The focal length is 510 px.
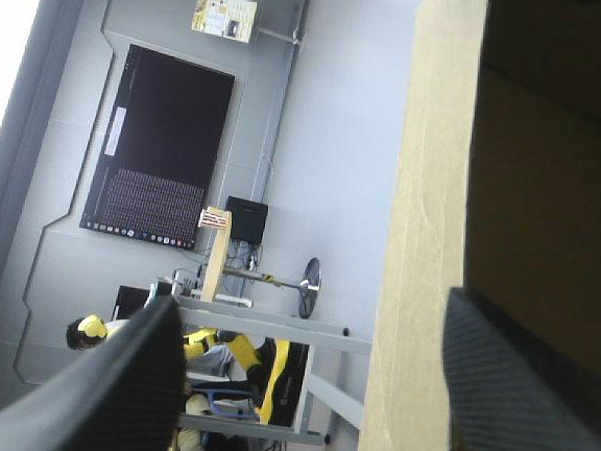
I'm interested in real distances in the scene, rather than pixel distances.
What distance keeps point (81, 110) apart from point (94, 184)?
0.803m

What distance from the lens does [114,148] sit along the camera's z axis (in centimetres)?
557.1

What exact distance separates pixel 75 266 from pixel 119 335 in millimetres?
5804

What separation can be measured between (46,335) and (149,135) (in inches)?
90.08

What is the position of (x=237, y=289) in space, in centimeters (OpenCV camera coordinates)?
(-69.2, 70.3, 573.4)

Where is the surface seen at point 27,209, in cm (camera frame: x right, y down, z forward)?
(-278.1, -17.1, 534.9)

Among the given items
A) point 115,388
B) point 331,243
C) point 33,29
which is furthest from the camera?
point 33,29

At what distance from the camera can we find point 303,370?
128.86 inches

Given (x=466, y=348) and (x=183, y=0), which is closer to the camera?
(x=466, y=348)

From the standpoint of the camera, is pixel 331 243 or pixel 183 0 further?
pixel 183 0

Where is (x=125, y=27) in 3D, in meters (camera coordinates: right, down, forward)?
(-1.914, -2.173, 5.600)

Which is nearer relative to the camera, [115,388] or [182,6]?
[115,388]

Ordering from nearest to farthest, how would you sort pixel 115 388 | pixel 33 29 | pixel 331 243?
pixel 115 388 → pixel 331 243 → pixel 33 29

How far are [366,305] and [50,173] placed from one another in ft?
13.508

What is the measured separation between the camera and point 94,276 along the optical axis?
17.890 feet

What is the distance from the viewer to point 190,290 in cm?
534.1

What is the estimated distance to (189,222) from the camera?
5.681 metres

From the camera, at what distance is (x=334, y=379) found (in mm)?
2851

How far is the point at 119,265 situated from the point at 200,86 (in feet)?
7.106

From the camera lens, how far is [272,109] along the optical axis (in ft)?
19.324

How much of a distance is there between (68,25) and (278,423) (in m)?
4.529

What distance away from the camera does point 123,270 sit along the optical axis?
5.516m

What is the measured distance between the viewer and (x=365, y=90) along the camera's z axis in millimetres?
3302
